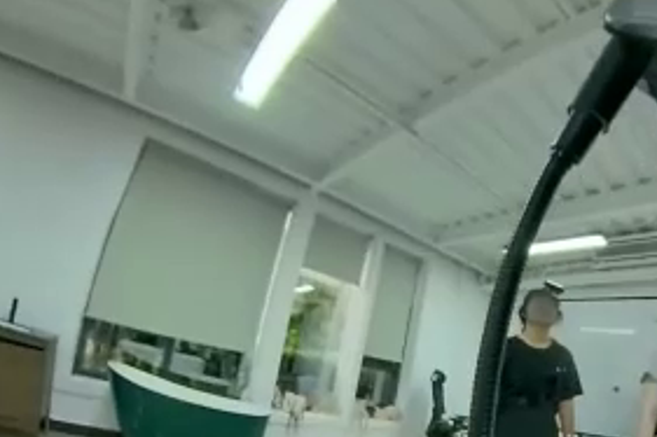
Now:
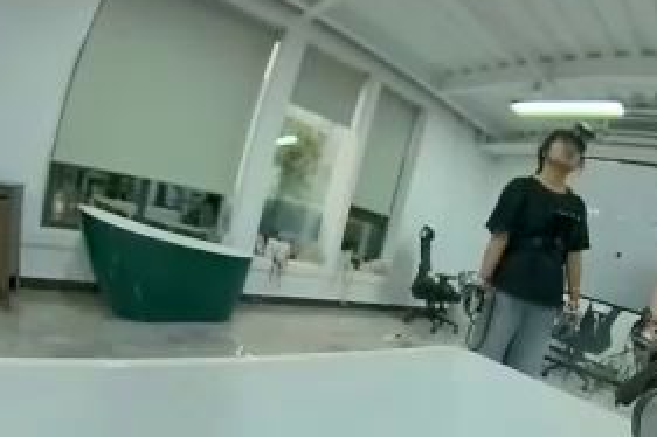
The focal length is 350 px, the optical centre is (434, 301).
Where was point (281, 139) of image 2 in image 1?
[298, 289]
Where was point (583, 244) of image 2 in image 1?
[573, 390]
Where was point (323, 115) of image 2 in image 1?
[334, 276]
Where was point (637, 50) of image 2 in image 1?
[609, 185]
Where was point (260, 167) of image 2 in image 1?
[277, 326]
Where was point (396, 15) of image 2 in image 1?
[391, 184]
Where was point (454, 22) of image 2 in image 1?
[442, 185]
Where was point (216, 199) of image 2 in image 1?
[236, 355]
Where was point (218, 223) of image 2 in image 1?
[238, 376]
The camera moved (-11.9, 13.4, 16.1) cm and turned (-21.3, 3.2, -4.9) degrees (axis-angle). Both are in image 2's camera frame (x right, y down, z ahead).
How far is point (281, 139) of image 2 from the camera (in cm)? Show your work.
Same point in image 1: (298, 289)
Lens distortion: too large to triangulate
Estimated depth ≈ 293.9 cm
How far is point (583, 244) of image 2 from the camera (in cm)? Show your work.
Same point in image 1: (573, 390)
Lens distortion: too large to triangulate
Estimated depth ≈ 151.1 cm
